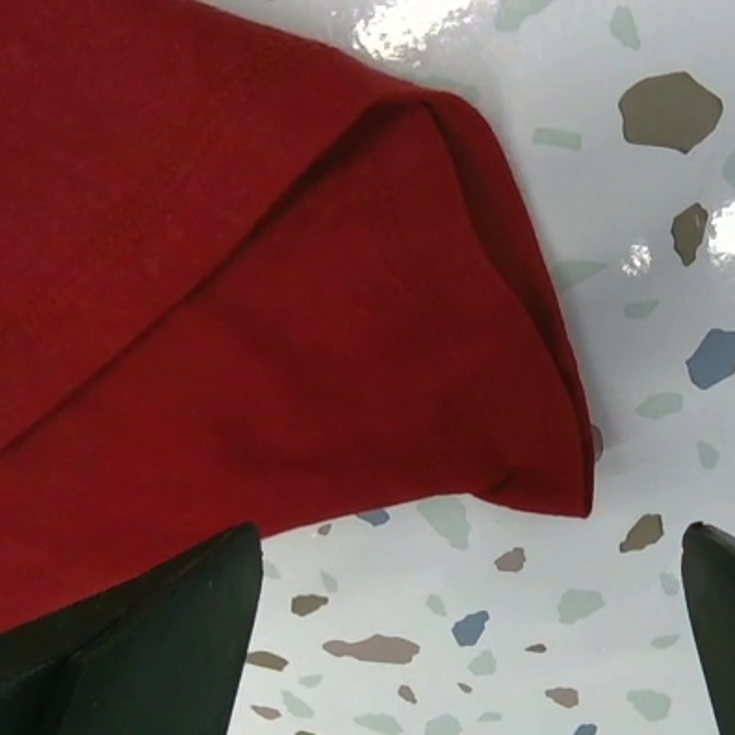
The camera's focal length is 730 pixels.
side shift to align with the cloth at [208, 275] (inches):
left 2.5
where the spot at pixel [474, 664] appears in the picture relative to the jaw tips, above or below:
below
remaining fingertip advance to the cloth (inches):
2.5
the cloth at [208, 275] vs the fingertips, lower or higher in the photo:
higher
